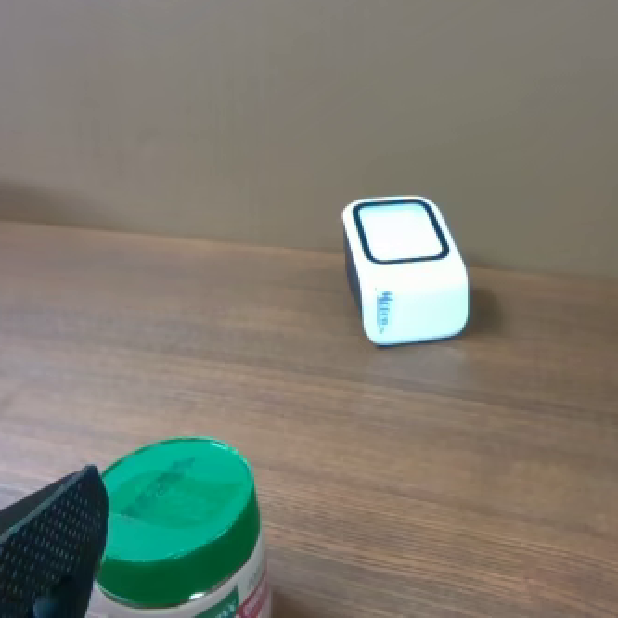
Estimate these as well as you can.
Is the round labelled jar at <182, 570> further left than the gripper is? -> yes
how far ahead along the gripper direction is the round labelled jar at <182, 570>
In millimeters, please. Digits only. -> 62
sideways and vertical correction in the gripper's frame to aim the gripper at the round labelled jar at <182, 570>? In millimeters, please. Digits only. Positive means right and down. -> (-68, 91)
